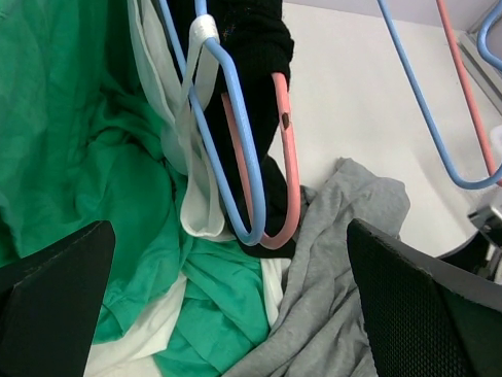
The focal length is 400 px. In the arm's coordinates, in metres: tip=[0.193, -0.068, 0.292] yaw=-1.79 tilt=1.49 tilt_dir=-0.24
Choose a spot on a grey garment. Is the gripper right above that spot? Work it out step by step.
Grey garment: pixel (312, 373)
Where the gripper would land: (141, 365)
Offset right in the picture ~ 0.161 m
Offset up in the picture ~ -0.001 m
Picture right, in the arm's axes = (cos(yaw), sin(yaw)) = (cos(-1.79), sin(-1.79)) = (-0.217, -0.976)
Picture up, in the arm's axes = (-sin(yaw), cos(yaw)) = (0.976, -0.217)
Move = offset right * picture right + offset up * picture up = 0.161 * (-0.217, -0.976) + (-0.001) * (0.976, -0.217) = (-0.036, -0.157) m
Target = tip + move = (0.193, -0.068) + (-0.036, -0.157) = (0.157, -0.225) m
Length of the move = sqrt((-0.036)**2 + (-0.157)**2) = 0.161 m
Lined up (within 0.02 m)? 0.161 >= 0.02, so no
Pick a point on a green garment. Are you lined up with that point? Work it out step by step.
Green garment: pixel (32, 126)
Where the gripper would land: (141, 365)
Offset right in the picture ~ -0.094 m
Offset up in the picture ~ 0.076 m
Picture right, in the arm's axes = (cos(yaw), sin(yaw)) = (cos(-1.79), sin(-1.79)) = (-0.217, -0.976)
Picture up, in the arm's axes = (-sin(yaw), cos(yaw)) = (0.976, -0.217)
Move = offset right * picture right + offset up * picture up = -0.094 * (-0.217, -0.976) + 0.076 * (0.976, -0.217) = (0.095, 0.075) m
Target = tip + move = (0.193, -0.068) + (0.095, 0.075) = (0.288, 0.007) m
Length of the move = sqrt(0.095**2 + 0.075**2) = 0.121 m
Lined up (within 0.02 m)? 0.121 >= 0.02, so no
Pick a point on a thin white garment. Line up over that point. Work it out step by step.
Thin white garment: pixel (147, 337)
Where the gripper would land: (141, 365)
Offset right in the picture ~ -0.002 m
Offset up in the picture ~ 0.016 m
Picture right, in the arm's axes = (cos(yaw), sin(yaw)) = (cos(-1.79), sin(-1.79)) = (-0.217, -0.976)
Picture up, in the arm's axes = (-sin(yaw), cos(yaw)) = (0.976, -0.217)
Move = offset right * picture right + offset up * picture up = -0.002 * (-0.217, -0.976) + 0.016 * (0.976, -0.217) = (0.016, -0.002) m
Target = tip + move = (0.193, -0.068) + (0.016, -0.002) = (0.209, -0.070) m
Length of the move = sqrt(0.016**2 + (-0.002)**2) = 0.016 m
Lined up before the move (within 0.02 m)? 0.016 < 0.02, so yes
